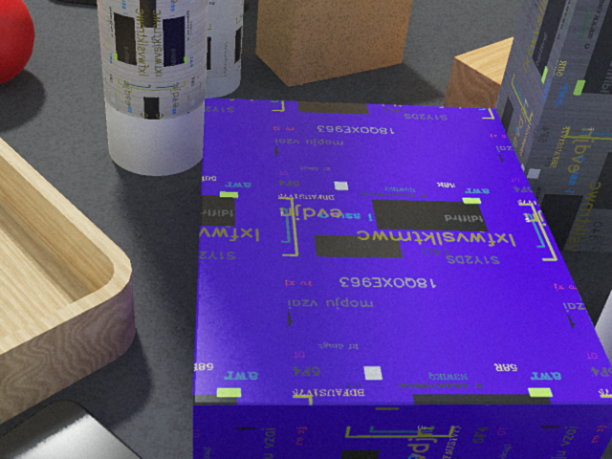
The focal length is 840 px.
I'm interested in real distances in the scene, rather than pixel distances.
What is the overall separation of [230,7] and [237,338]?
0.28 meters

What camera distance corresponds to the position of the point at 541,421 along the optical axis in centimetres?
32.5

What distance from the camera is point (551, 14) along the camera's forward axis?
41.4 centimetres

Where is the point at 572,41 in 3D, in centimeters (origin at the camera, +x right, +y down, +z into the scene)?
(12.6, -8.9, 39.6)

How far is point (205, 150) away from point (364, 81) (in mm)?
221

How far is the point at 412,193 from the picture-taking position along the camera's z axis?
41.3 centimetres

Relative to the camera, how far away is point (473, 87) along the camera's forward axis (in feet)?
1.80

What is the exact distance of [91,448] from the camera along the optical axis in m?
0.35

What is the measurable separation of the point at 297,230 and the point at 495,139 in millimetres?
139

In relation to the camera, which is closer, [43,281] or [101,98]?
[43,281]

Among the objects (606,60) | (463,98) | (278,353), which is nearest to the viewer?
(278,353)

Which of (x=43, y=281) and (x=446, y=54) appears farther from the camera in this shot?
(x=446, y=54)

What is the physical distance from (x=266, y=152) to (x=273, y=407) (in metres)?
0.16

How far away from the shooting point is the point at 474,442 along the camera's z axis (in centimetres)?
33.1

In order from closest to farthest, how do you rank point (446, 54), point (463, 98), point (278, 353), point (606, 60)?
point (278, 353) → point (606, 60) → point (463, 98) → point (446, 54)

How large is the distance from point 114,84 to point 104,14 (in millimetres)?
41

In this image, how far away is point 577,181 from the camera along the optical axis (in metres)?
0.45

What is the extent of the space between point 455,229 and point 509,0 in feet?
1.39

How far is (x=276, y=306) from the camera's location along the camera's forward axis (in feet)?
1.13

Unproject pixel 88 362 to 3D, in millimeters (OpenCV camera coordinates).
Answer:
(-99, 60, 381)

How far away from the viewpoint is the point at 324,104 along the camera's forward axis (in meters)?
0.47

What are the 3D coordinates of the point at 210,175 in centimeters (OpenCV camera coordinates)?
(-4.6, -2.6, 41.0)
